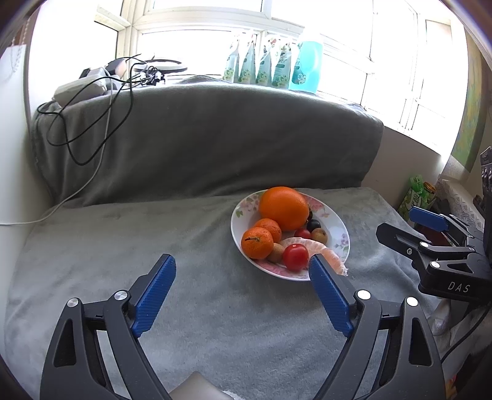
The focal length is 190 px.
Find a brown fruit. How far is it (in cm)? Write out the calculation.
Pixel: (275, 256)
Opposite edges: (272, 262), (281, 245)
Apparent size = sqrt((281 - 272)^2 + (262 - 245)^2) = 19 px
True size ≈ 2.4 cm
Distance from the camera = focal length * true size / apparent size = 190 * 2.4 / 19 = 24.0 cm
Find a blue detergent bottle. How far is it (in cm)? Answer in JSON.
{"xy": [306, 72], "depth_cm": 52.9}
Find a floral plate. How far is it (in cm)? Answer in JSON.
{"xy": [245, 217], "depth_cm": 28.1}
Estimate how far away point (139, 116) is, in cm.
25.0
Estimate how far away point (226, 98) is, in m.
0.272
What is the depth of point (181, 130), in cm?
28.5
